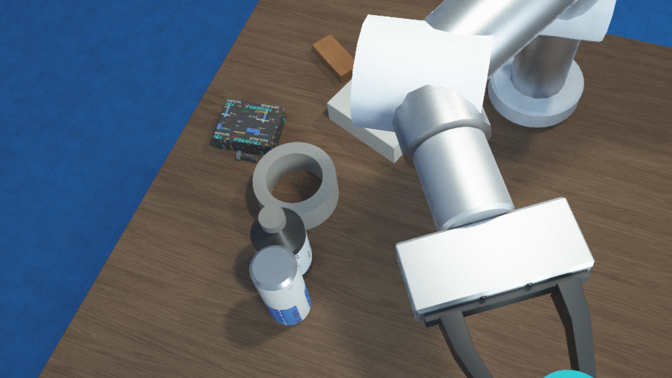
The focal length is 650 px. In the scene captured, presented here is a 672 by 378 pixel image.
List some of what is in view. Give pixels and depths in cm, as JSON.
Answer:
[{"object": "bottle", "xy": [283, 234], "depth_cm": 74.0}, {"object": "can", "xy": [280, 284], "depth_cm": 69.0}, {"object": "bolt", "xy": [246, 156], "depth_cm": 92.0}, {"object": "box", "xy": [249, 127], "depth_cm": 92.0}]

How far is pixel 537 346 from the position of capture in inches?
30.25

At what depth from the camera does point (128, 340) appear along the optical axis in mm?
812

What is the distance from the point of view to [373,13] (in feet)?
3.422

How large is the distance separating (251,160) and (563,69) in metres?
0.442

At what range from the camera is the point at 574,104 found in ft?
2.923

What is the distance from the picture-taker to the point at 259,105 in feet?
3.075

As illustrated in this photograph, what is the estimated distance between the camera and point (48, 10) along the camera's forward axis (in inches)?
87.23

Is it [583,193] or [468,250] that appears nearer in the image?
[468,250]

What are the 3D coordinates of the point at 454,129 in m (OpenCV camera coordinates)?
(0.092, -0.046, 0.503)

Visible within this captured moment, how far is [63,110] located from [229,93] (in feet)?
4.012

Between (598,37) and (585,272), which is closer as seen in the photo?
(585,272)

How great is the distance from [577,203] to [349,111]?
1.082 feet

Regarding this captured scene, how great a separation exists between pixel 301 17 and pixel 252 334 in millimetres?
524

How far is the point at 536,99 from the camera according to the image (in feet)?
2.937

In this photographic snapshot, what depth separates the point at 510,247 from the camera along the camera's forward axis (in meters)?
0.472

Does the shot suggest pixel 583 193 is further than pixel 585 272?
Yes

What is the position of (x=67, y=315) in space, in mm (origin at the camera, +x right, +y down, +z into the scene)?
(-694, 327, 1673)
